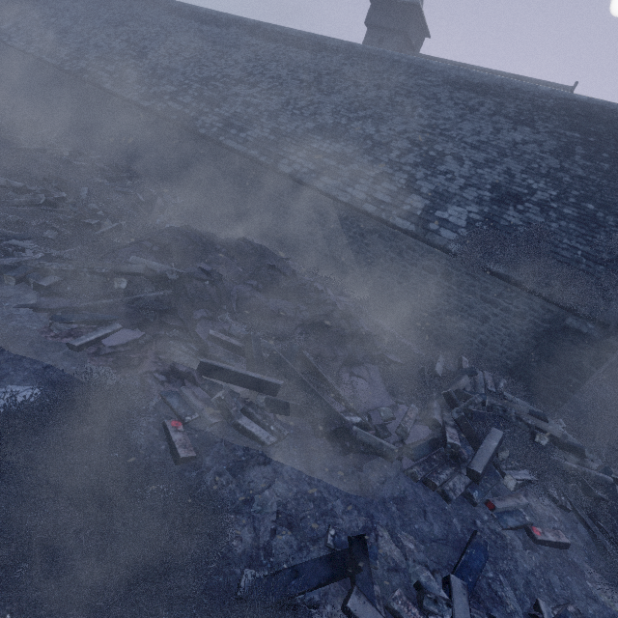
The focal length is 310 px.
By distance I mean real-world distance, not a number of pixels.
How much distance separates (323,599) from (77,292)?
610 centimetres

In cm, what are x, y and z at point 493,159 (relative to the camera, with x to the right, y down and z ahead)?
(637, -514, 1065)

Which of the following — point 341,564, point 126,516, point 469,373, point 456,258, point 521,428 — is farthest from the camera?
point 456,258

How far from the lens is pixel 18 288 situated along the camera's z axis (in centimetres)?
557

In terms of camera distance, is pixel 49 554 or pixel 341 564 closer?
pixel 49 554

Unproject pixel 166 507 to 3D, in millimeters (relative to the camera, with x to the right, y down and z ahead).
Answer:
(-1530, 2132, 3320)

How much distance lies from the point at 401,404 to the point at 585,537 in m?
3.59

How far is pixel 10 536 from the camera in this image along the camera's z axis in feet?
8.54

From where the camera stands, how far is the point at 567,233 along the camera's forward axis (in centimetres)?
898

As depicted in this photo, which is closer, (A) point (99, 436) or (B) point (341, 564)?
(B) point (341, 564)

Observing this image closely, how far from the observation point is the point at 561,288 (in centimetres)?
809

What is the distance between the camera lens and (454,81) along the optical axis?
13.2 meters

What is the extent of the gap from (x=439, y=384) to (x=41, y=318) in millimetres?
8220

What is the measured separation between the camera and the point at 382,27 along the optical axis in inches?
957

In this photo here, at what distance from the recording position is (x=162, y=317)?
575 centimetres

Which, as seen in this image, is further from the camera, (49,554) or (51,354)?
(51,354)

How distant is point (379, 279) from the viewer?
10688mm

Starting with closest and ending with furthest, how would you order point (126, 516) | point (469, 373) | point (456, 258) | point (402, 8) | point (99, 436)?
1. point (126, 516)
2. point (99, 436)
3. point (469, 373)
4. point (456, 258)
5. point (402, 8)

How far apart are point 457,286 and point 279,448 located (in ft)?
24.5

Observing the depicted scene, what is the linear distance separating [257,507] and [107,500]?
5.32 ft

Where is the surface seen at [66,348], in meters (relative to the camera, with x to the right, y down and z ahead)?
(-3.79, 0.61, 4.82)

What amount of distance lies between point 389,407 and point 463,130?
10954mm

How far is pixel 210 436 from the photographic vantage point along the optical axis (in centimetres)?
439
